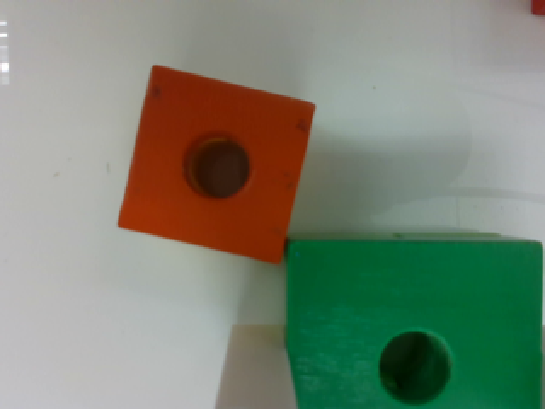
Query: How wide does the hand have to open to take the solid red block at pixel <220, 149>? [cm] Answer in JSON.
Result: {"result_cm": 3.5}
